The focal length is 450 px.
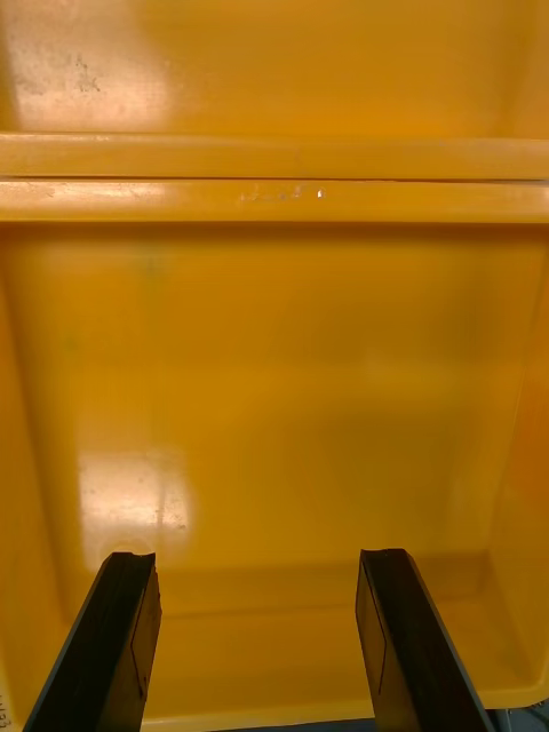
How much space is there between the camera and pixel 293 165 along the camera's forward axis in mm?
169

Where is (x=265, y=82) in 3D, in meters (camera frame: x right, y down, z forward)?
(0.001, -0.132, 0.216)

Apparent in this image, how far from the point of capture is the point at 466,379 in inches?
10.75

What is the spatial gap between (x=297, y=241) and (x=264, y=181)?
7.2 centimetres

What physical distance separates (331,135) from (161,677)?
33.6 cm

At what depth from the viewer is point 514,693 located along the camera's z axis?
279mm

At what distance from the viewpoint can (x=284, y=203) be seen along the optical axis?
0.173 metres

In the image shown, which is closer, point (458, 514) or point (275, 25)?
point (275, 25)

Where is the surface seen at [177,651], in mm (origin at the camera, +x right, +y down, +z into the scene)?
(-57, 198, 296)

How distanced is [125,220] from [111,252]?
0.224ft

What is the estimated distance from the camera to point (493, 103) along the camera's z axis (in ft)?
0.740

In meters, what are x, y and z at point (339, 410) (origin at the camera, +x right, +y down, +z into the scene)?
(0.046, 0.033, 0.273)

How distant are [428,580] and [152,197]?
315 mm

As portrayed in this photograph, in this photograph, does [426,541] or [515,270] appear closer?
[515,270]

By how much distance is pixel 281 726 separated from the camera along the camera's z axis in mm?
295

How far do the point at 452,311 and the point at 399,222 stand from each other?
98 millimetres

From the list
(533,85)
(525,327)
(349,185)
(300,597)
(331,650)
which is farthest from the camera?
(300,597)

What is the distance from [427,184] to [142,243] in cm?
14.0

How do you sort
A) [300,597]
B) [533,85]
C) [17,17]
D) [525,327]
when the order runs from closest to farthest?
[17,17], [533,85], [525,327], [300,597]

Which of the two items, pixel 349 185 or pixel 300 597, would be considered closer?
pixel 349 185

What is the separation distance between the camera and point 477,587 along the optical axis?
0.327m

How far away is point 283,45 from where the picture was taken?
21.1 centimetres

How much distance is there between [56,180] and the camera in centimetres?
16.5
